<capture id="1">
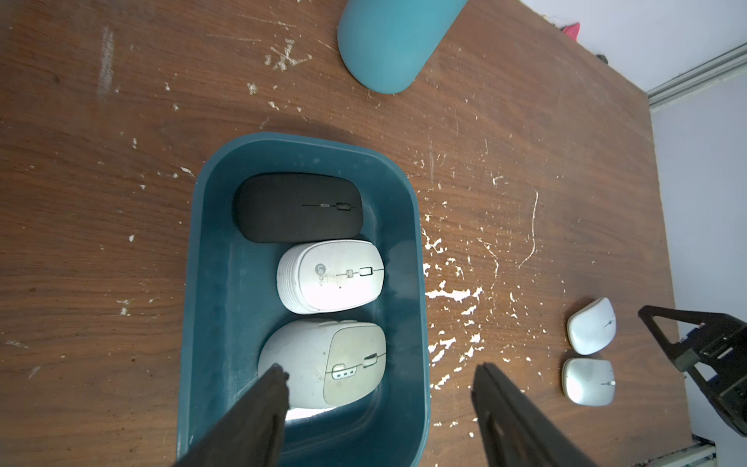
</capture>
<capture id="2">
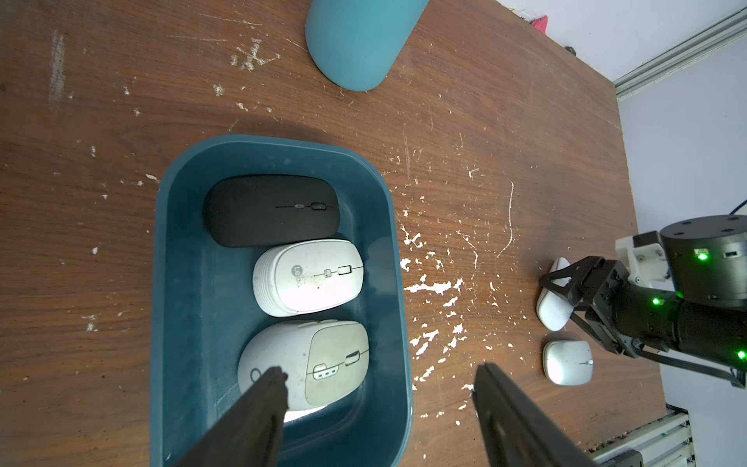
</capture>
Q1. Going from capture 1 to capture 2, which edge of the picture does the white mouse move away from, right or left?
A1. Right.

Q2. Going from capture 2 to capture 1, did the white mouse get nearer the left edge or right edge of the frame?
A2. Right edge.

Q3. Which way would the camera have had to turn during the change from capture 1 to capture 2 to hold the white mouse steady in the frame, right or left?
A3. Left.

